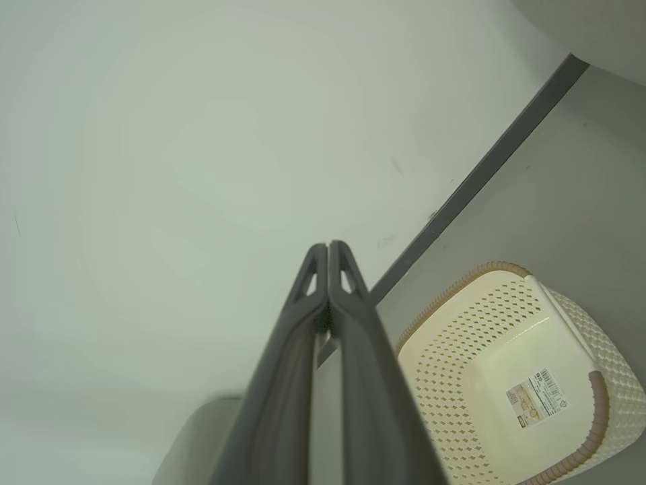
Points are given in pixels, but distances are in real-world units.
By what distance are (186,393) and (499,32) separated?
1.14 m

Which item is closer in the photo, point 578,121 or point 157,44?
point 157,44

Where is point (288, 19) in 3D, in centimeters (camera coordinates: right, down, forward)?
(-4.6, -30.2, 43.8)

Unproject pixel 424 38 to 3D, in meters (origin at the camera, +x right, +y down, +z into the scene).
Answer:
(0.147, -0.294, 0.472)

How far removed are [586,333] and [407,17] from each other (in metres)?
0.44

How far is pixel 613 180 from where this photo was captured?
45.3 centimetres

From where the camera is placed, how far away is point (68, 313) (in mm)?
763

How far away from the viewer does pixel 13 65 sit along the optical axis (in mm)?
419

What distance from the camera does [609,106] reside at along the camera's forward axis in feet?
1.58

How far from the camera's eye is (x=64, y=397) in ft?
2.74

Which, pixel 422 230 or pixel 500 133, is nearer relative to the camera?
pixel 500 133

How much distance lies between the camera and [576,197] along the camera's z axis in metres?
0.49

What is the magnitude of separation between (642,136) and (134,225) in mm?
845

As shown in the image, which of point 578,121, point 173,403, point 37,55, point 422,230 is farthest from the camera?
point 173,403

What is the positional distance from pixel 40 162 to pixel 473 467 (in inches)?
31.51

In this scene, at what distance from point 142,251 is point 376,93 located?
22.12 inches

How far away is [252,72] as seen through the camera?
0.48 m

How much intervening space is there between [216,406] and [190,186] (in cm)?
72.9

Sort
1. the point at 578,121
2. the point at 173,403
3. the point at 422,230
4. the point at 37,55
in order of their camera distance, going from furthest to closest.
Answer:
the point at 173,403, the point at 422,230, the point at 578,121, the point at 37,55

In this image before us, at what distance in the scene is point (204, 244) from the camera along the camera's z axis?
0.73 m

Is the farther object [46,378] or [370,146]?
[46,378]

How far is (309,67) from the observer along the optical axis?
1.598 ft

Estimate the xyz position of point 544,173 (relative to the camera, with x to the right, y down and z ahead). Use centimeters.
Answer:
(37.1, -11.6, 55.4)
